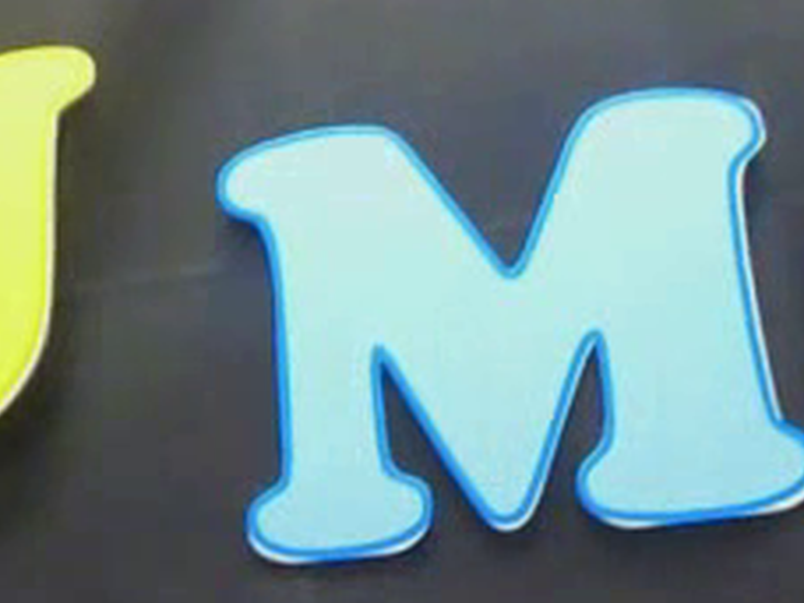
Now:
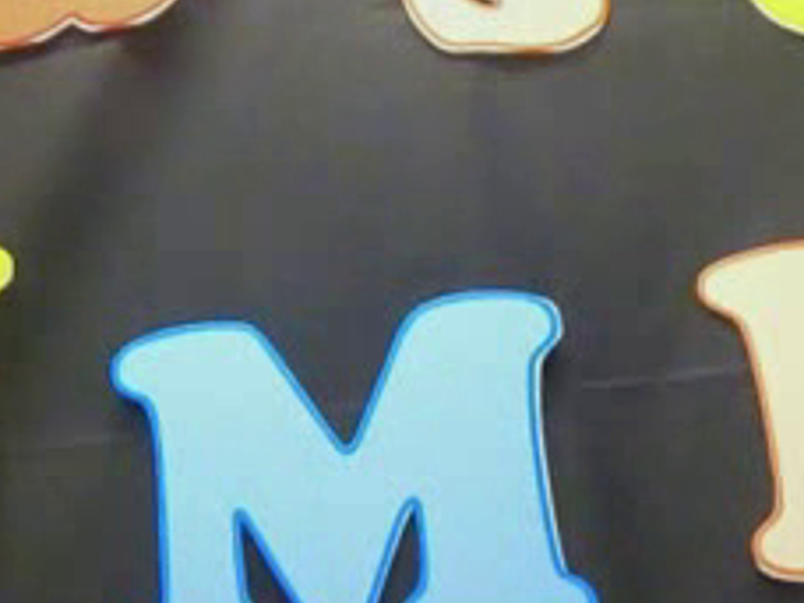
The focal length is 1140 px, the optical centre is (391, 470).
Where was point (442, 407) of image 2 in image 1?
[625, 222]
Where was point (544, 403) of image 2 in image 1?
[747, 218]
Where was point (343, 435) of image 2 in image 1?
[506, 255]
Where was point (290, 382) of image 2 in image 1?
[438, 193]
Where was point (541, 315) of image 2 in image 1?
[738, 117]
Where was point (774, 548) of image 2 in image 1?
out of view
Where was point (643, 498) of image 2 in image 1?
out of view
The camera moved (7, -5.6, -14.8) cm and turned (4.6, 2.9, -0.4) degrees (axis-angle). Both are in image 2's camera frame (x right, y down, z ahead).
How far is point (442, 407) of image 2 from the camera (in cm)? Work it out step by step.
Match in image 1: (625, 222)
Lens distortion: too large to triangulate
Estimated depth ≈ 80.2 cm
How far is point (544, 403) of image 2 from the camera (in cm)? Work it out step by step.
Match in image 1: (747, 218)
Lens distortion: too large to triangulate
Estimated depth ≈ 80.3 cm
